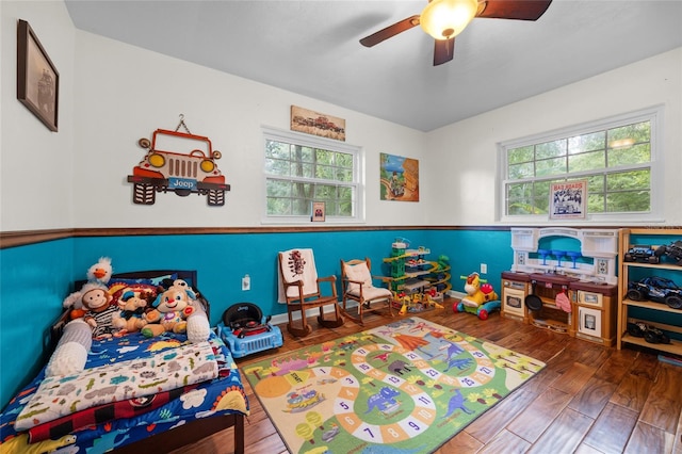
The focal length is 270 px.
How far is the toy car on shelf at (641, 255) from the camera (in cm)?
240.0
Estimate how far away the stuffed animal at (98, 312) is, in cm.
189.4
